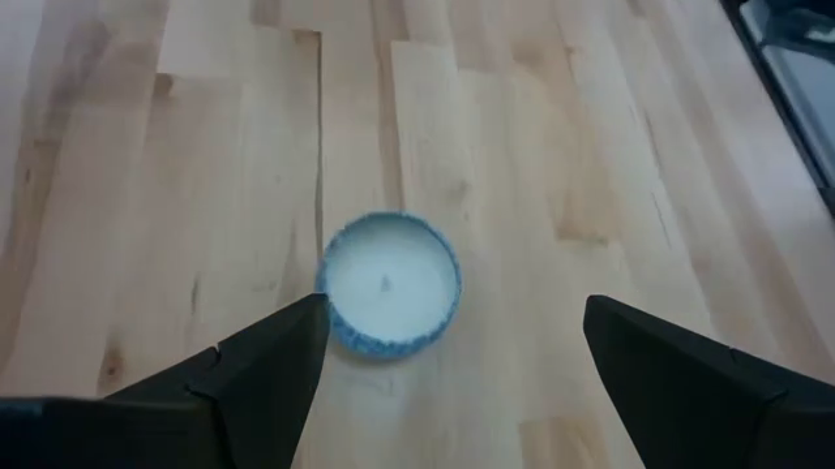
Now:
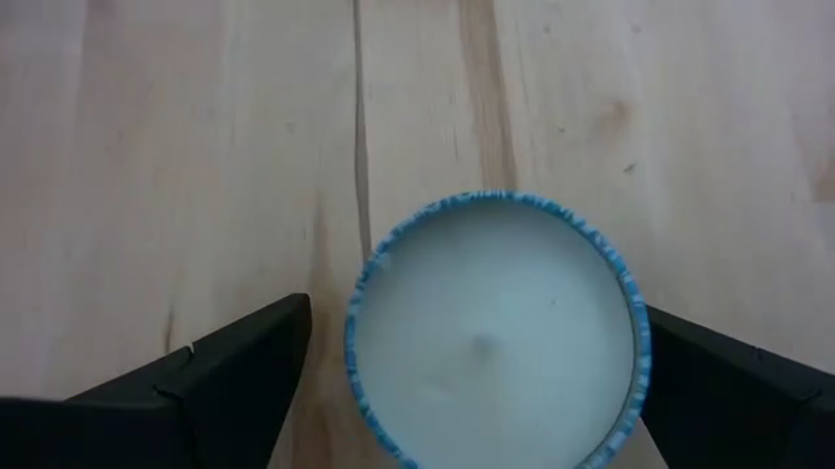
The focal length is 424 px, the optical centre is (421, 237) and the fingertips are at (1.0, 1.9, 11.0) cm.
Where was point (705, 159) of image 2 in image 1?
[509, 215]
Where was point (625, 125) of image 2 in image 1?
[465, 193]
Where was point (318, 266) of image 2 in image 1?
[290, 260]
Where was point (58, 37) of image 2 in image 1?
[131, 105]
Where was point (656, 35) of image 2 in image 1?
[483, 153]
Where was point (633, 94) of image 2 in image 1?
[470, 178]
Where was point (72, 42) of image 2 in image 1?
[141, 109]
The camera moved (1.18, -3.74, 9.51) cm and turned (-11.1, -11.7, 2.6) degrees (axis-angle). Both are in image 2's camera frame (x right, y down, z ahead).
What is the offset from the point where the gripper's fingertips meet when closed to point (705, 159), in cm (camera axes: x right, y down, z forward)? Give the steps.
In image 1: (509, 215)
Lens distortion: small
With the camera's turn undone = (509, 215) rotated by (11.1, 11.7, -2.6) degrees = (606, 119)
Parallax in x = 606 − 705 = -99 px
Pixels from centre = 606 − 421 = 185 px
Depth = (focal length × move right − pixels from centre × move ahead) / parallax = (424 × 1.18 − 185 × 9.51) / (-99) = (500.32 − 1759.35) / (-99) = -1259.03 / (-99) = 12.7 cm
Right of the camera = (x − centre x) × depth / focal length = (705 − 421) × 12.7 / 424 = 8.5 cm
Down from the camera = (y − centre y) × depth / focal length = (159 − 237) × 12.7 / 424 = -2.3 cm
Offset = (right, down, depth) − fingertips = (8.5, -2.3, 12.7) − (1.0, 1.9, 11.0) = (7.5, -4.2, 1.7) cm
Between the fingers? no
